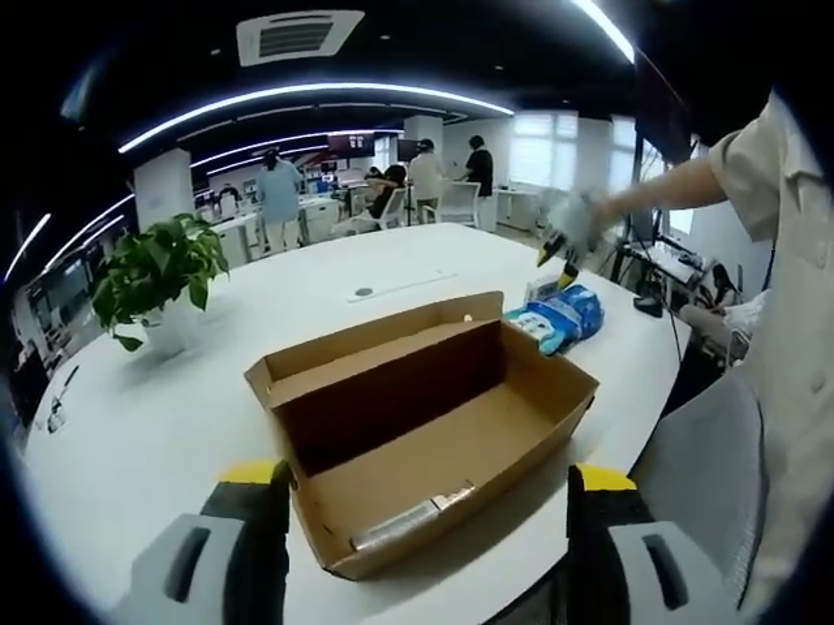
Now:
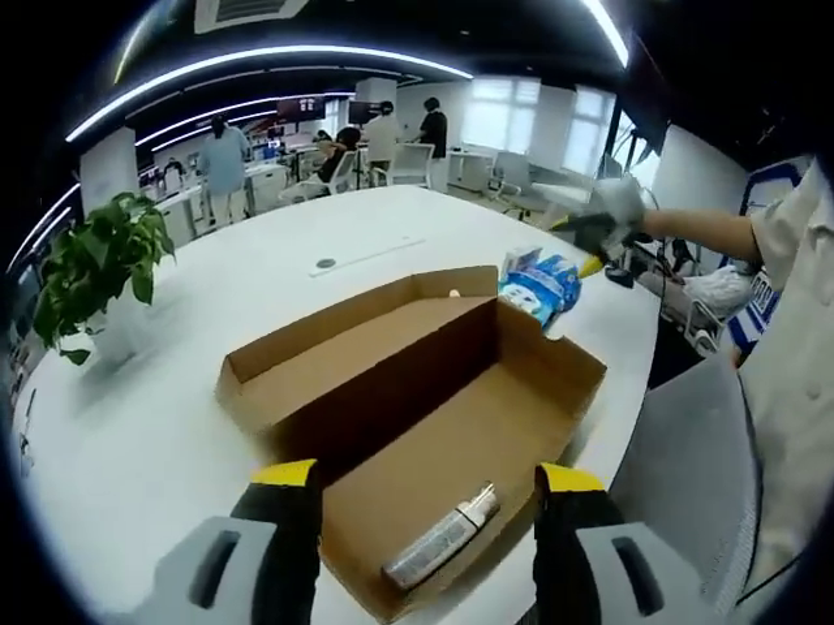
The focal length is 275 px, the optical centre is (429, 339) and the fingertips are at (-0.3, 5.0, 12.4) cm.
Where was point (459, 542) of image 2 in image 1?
[419, 524]
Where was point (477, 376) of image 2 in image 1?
[483, 392]
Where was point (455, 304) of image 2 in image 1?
[464, 325]
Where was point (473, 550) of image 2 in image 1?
[432, 531]
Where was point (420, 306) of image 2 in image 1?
[436, 329]
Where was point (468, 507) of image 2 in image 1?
[439, 496]
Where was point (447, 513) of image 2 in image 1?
[421, 502]
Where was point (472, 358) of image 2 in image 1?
[475, 374]
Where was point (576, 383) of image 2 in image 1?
[568, 397]
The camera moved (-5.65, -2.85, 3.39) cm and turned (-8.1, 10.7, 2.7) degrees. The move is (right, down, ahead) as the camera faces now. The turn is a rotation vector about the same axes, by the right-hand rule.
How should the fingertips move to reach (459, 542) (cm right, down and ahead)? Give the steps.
In image 1: (419, 524)
Lens distortion: too large to triangulate
Depth ≈ 16.9 cm
Right of the camera ≈ 2.3 cm
Down from the camera ≈ 15.6 cm
Offset = (right, down, depth) − fingertips = (2.3, 15.6, 16.9) − (-0.3, 5.0, 12.4) = (2.6, 10.6, 4.5) cm
Would closing now pinch that exact spot? no
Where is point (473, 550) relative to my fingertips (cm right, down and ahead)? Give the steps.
In image 1: (432, 531)
Lens distortion: too large to triangulate
Depth ≈ 14.0 cm
Right of the camera ≈ 2.9 cm
Down from the camera ≈ 13.8 cm
Offset = (right, down, depth) − fingertips = (2.9, 13.8, 14.0) − (-0.3, 5.0, 12.4) = (3.2, 8.8, 1.6) cm
Would closing now pinch that exact spot? no
